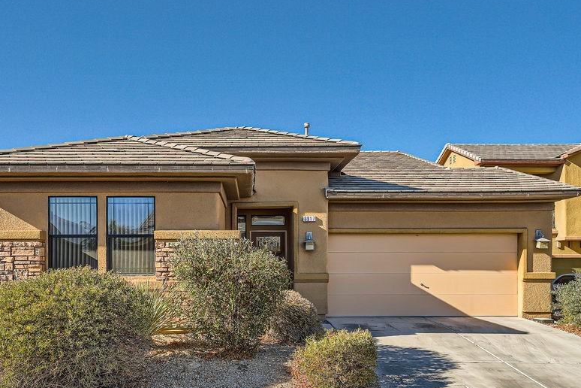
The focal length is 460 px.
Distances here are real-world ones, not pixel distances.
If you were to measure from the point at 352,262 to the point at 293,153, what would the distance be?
3145 mm

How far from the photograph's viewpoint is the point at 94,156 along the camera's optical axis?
8592mm

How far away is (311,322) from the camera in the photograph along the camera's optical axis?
8465 mm

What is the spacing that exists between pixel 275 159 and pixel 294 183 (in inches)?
29.7

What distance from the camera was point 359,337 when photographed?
20.3ft

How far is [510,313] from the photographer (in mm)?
12075

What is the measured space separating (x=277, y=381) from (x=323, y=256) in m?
5.37

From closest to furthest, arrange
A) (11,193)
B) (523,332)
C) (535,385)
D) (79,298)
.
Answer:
(79,298), (535,385), (11,193), (523,332)

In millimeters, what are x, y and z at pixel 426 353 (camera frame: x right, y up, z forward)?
(2436, -2854, 8337)

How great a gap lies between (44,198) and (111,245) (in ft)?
5.21

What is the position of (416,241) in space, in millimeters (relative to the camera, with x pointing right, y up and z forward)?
(3235, -1228, 11947)

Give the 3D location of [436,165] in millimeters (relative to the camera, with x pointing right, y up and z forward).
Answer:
(4398, 848, 14127)

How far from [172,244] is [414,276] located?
6487 millimetres

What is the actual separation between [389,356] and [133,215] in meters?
5.42

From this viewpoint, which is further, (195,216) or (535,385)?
(195,216)

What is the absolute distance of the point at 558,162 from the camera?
57.9 feet

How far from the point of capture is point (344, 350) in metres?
5.93

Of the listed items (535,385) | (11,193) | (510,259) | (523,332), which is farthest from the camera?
(510,259)

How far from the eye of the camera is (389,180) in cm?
1237

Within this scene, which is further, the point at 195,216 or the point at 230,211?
the point at 230,211

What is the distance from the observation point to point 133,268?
8713 millimetres

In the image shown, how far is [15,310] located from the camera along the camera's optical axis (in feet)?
17.7

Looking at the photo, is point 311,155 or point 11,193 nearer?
point 11,193
